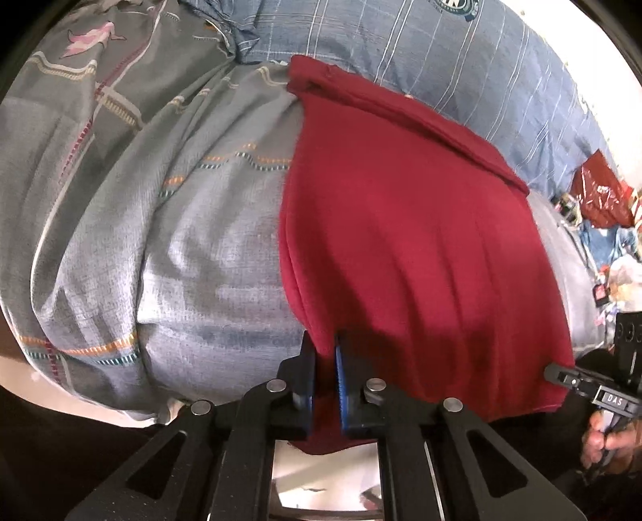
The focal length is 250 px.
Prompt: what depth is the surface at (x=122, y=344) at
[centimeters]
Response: About 9.6 cm

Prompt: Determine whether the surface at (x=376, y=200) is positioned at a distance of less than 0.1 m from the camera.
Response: Nope

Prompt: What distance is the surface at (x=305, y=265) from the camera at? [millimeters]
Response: About 116 mm

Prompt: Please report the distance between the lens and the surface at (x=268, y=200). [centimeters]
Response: About 14.2 cm

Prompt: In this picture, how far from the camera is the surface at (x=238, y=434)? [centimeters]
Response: About 5.4 cm

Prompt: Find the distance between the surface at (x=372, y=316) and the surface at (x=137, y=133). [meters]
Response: About 0.208 m

